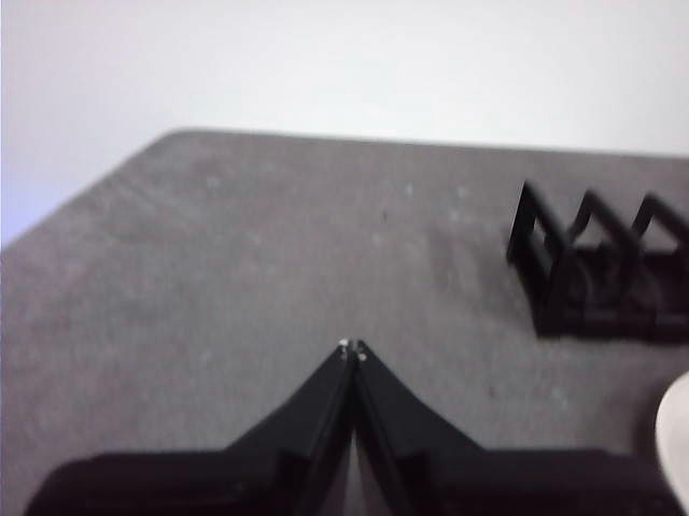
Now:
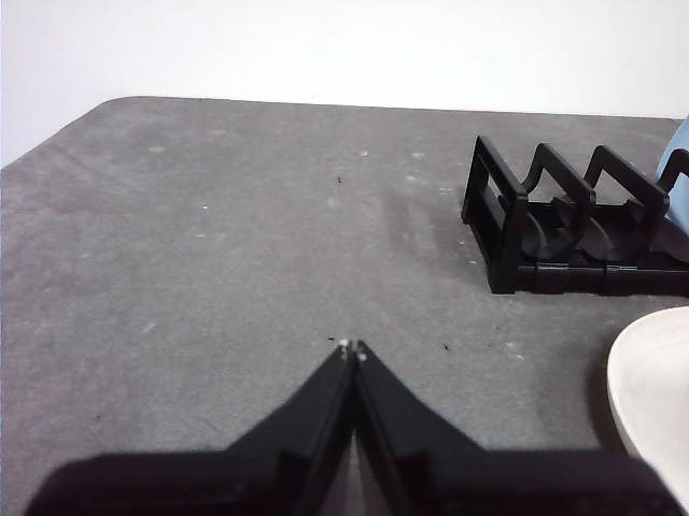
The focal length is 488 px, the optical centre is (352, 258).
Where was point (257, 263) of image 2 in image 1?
[306, 298]
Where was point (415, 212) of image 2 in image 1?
[459, 251]
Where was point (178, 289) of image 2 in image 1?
[232, 321]
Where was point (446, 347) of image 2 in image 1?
[490, 391]
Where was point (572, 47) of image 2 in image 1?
[621, 88]
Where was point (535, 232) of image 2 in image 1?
[582, 278]
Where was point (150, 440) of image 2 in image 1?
hidden
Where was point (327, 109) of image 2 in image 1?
[374, 144]
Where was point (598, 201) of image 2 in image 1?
[647, 249]
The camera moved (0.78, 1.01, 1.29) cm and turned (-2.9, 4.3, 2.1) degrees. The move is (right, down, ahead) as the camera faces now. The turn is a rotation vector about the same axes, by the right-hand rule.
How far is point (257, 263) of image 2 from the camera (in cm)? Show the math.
In image 1: (306, 298)
Lens distortion: small
With the camera's turn undone = (306, 298) rotated by (2.9, -4.3, -2.1) degrees = (270, 276)
Parallax in x = 270 − 257 = 13 px
Pixels from centre = 270 − 352 = -82 px
Depth = (focal length × move right − pixels from centre × move ahead) / parallax = (488 × 0.78 − (-82) × 1.29) / 13 = (380.64 − (-105.78)) / 13 = 486.42 / 13 = 37.4 cm
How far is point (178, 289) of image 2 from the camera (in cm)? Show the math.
In image 1: (232, 321)
Lens distortion: small
With the camera's turn undone = (232, 321) rotated by (2.9, -4.3, -2.1) degrees = (195, 302)
Parallax in x = 195 − 178 = 17 px
Pixels from centre = 195 − 352 = -157 px
Depth = (focal length × move right − pixels from centre × move ahead) / parallax = (488 × 0.78 − (-157) × 1.29) / 17 = (380.64 − (-202.53)) / 17 = 583.17 / 17 = 34.3 cm
